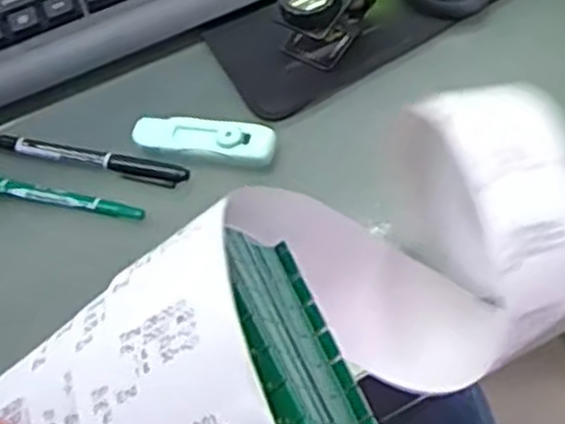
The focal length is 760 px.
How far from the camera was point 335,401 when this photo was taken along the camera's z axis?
294 millimetres

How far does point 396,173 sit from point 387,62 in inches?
4.57

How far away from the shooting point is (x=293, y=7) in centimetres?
46.4

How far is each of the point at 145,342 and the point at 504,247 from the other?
0.477 feet

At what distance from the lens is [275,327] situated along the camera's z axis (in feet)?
0.905

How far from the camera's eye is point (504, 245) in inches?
12.28

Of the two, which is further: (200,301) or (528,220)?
(528,220)

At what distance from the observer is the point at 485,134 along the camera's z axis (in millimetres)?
328

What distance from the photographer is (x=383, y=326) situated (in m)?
0.377

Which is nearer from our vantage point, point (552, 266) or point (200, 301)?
point (200, 301)

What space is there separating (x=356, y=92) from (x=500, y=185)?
19.1 centimetres

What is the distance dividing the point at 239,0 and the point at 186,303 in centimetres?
31.7

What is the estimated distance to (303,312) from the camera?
1.037 ft

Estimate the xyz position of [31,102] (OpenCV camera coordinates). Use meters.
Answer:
(-0.162, -0.074, 0.524)

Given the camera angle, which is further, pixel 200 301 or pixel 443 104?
pixel 443 104

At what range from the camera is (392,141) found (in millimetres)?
411

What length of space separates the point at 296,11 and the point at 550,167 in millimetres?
206

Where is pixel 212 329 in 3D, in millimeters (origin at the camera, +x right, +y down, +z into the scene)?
(-21, 37, 260)

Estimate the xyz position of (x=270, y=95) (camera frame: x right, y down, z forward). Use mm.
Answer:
(-6, -77, 503)

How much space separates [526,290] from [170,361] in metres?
0.147

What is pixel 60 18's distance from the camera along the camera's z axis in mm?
528
